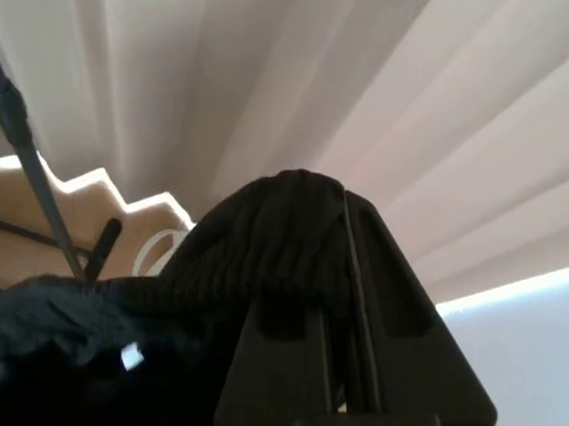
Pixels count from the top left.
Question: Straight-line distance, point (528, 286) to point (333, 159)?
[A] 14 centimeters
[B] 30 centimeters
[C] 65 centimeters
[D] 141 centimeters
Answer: C

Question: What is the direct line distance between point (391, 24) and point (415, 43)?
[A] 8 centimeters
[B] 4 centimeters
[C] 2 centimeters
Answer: B

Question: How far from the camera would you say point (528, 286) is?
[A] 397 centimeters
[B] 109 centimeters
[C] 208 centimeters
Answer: B

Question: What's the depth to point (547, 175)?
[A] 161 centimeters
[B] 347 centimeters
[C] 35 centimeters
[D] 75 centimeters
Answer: D

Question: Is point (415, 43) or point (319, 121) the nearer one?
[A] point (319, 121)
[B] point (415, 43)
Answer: B

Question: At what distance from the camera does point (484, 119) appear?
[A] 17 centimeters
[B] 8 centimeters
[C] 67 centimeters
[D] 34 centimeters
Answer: C

